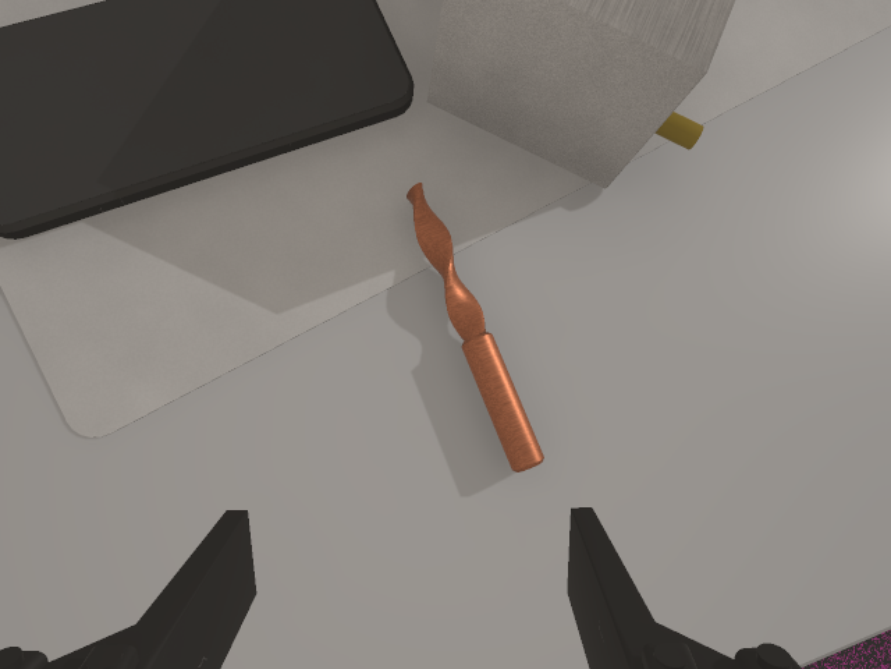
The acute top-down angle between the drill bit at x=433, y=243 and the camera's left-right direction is 68°.
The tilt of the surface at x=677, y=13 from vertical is 90°.
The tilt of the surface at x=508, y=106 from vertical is 0°.
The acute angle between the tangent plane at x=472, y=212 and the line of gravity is 90°.
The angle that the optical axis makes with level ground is 76°.
